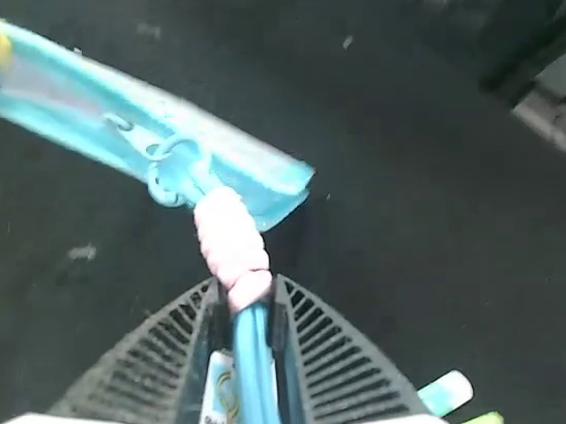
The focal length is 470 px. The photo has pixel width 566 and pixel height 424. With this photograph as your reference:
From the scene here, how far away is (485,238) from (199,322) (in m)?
0.300

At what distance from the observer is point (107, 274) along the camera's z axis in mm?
304

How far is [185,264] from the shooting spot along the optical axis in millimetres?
315

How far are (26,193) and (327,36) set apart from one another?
27.9cm

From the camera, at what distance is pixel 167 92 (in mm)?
372

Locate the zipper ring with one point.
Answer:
(172,165)

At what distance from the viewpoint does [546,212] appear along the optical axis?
37.4cm

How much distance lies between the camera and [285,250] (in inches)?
12.93

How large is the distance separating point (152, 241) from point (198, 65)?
15.9 centimetres

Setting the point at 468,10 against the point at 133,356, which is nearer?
the point at 133,356

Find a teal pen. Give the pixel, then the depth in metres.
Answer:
[445,391], 0.298 metres

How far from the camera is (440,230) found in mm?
354

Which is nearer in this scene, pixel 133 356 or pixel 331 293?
pixel 133 356

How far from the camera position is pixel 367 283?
327 millimetres

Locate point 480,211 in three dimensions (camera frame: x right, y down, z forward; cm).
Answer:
(15.2, 0.0, 36.6)

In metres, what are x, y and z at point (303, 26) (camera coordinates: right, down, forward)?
(0.019, -0.167, 0.424)

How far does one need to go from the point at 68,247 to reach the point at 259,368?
0.229 meters

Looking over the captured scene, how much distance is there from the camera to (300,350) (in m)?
0.101

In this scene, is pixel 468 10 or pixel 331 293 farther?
pixel 468 10
